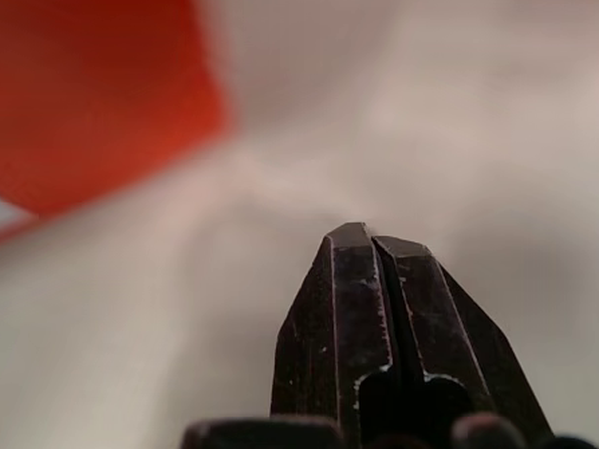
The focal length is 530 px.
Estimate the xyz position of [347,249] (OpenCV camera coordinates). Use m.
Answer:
(0.007, 0.004, 0.080)

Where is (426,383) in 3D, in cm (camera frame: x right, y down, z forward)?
(1.5, 1.9, 6.1)

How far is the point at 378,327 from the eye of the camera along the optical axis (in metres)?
0.066

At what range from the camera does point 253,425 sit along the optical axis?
2.21 inches

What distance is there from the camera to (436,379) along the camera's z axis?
0.200 ft

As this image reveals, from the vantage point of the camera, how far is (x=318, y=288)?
0.074 metres

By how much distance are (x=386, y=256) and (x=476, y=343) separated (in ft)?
0.064

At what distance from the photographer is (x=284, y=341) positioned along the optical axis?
72 millimetres

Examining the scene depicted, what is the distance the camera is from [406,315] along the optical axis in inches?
2.70

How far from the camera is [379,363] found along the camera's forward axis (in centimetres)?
6.1

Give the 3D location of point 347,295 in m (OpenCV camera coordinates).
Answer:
(0.007, 0.009, 0.070)

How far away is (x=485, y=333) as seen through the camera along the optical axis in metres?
0.068

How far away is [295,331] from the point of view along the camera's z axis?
7.1 cm
